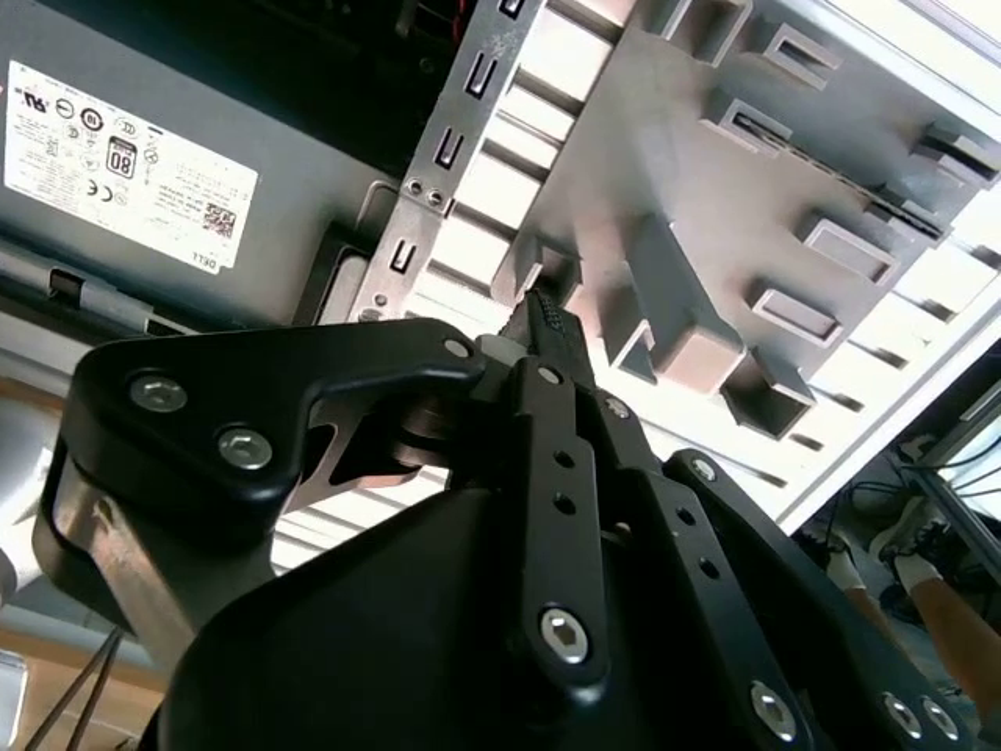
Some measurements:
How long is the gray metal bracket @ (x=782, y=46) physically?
4.3 centimetres
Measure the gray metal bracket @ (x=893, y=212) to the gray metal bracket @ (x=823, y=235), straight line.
3.5 centimetres
